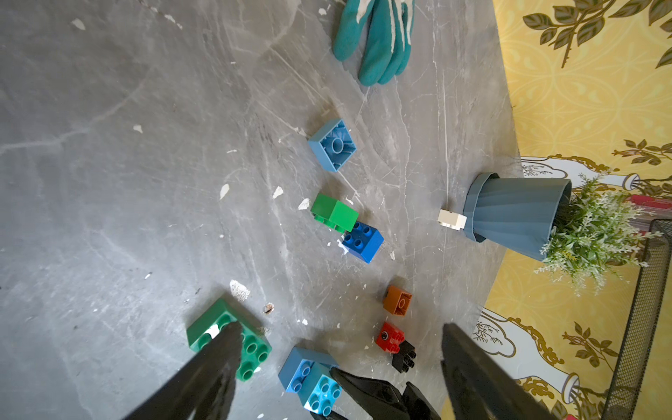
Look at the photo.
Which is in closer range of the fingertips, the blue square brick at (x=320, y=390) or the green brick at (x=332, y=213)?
the green brick
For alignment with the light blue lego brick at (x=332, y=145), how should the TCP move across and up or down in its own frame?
left 0.2 inches and up 1.4 inches
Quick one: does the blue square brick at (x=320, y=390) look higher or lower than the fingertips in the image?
lower
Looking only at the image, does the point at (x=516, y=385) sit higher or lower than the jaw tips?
lower
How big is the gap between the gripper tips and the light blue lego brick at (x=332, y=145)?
approx. 6.2 inches
